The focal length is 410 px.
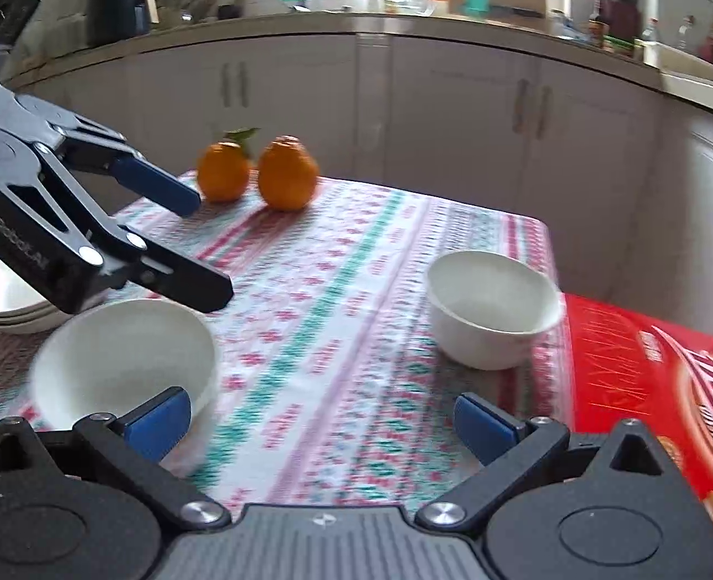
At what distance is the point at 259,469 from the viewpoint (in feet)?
0.73

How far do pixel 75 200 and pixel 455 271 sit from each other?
0.29m

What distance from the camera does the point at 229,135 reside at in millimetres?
491

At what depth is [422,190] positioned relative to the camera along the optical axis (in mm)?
1142

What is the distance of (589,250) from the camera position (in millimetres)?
1081

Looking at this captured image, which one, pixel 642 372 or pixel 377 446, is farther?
pixel 642 372

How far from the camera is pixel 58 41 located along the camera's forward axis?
1.15 meters

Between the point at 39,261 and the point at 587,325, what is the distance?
1.400 ft

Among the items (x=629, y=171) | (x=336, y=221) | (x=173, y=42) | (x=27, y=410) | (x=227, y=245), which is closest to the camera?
(x=27, y=410)

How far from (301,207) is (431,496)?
1.263 feet

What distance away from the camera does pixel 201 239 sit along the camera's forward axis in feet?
1.47

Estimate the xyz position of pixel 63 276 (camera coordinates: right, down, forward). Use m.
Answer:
(-0.079, -0.004, 0.091)

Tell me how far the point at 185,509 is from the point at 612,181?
121.2cm

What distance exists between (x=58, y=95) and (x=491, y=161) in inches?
65.24

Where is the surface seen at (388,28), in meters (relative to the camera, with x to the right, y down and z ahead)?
(0.094, -0.662, 0.889)

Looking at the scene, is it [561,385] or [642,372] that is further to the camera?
[642,372]

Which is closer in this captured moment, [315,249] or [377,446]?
[377,446]

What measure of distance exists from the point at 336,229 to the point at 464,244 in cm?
15.2

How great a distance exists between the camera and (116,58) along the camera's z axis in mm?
1089

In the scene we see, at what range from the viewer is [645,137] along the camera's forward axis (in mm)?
850

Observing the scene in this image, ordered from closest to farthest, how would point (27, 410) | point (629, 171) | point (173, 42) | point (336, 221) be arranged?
1. point (27, 410)
2. point (336, 221)
3. point (629, 171)
4. point (173, 42)

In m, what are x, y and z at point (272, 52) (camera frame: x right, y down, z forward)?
(-0.224, -0.673, 1.008)

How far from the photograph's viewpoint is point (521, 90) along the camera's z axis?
90.8 cm
